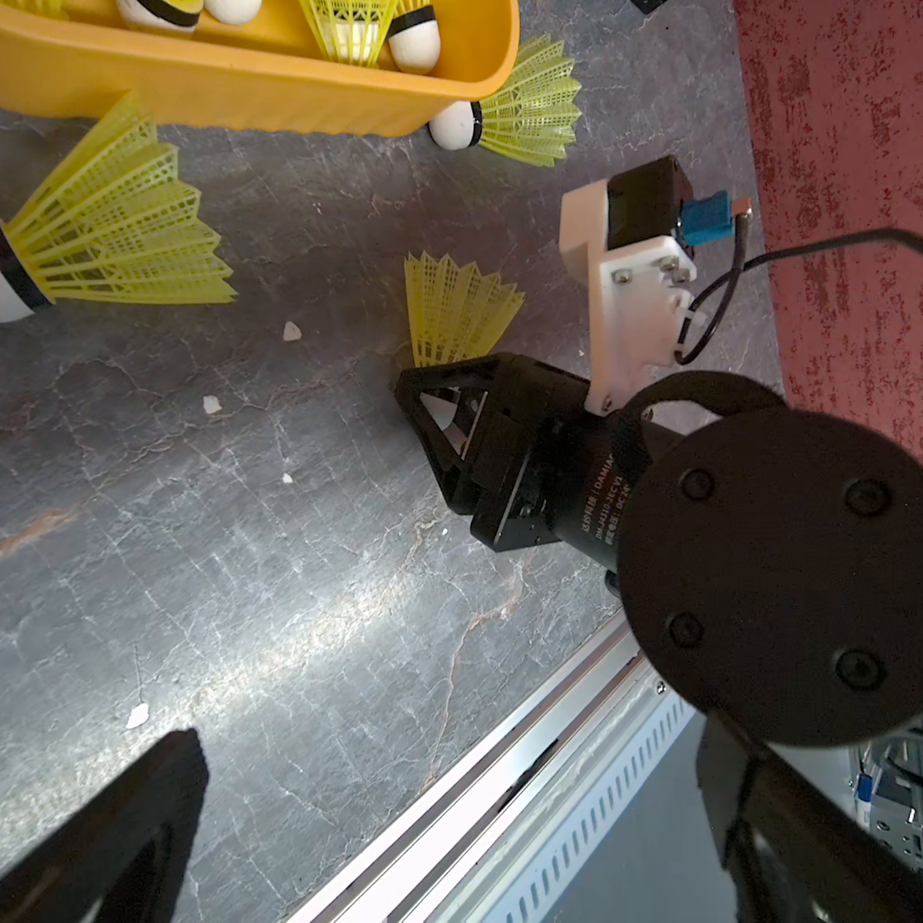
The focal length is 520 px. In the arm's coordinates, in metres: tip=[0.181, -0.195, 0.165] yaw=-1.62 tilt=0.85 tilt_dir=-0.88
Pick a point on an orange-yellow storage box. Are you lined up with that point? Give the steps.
Orange-yellow storage box: pixel (233, 89)
Where the gripper would land if lowered vertically: (212, 607)
Error right in the picture ≈ -0.012 m, after correcting for the viewing angle (in raw pixels, the point is right of the landing spot)
Error up in the picture ≈ 0.175 m
Picture right, in the arm's axes = (cos(yaw), sin(yaw)) = (cos(-1.62), sin(-1.62)) = (-0.049, -0.999)
Picture up, in the arm's axes = (-sin(yaw), cos(yaw)) = (0.999, -0.049)
Move = error right × picture right + error up × picture up = -0.012 × (-0.049, -0.999) + 0.175 × (0.999, -0.049) = (0.175, 0.003) m
Goal = tip + move = (0.181, -0.195) + (0.175, 0.003) = (0.356, -0.192) m
Distance to move = √(0.175² + 0.003²) = 0.175 m
Lined up (within 0.02 m)? 0.175 ≥ 0.02, so no
